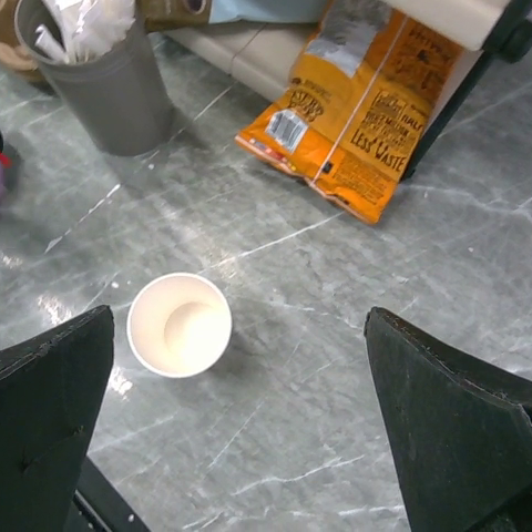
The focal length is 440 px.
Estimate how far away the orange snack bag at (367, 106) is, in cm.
46.1
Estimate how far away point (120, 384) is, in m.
0.447
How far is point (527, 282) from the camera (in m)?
0.463
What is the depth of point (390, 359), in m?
0.124
